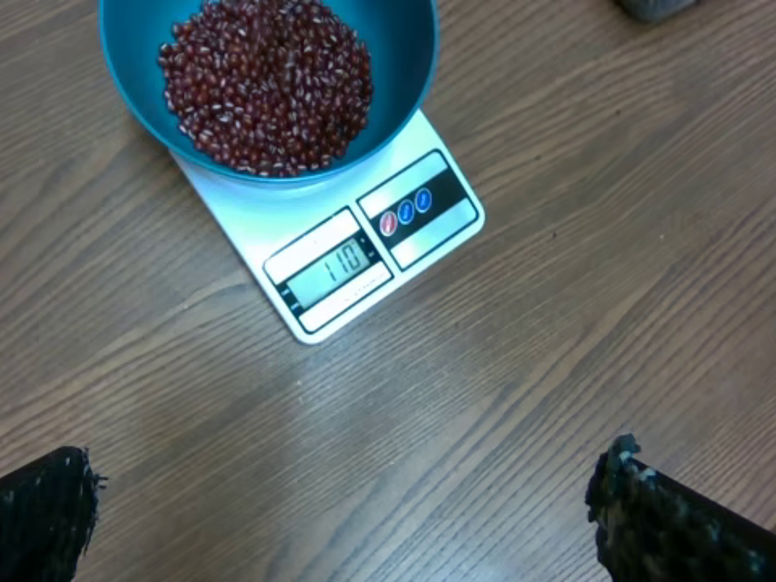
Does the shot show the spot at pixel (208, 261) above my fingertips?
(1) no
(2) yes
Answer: (2)
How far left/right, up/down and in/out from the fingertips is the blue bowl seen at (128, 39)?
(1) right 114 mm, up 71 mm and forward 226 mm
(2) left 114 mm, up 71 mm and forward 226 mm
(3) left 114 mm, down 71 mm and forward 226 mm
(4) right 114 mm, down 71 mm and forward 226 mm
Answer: (2)
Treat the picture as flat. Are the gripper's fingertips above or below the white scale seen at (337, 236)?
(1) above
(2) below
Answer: (2)
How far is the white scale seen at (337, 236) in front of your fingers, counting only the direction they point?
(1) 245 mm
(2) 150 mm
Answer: (1)
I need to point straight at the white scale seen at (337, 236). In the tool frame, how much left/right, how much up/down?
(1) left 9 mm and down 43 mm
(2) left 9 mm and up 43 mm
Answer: (1)
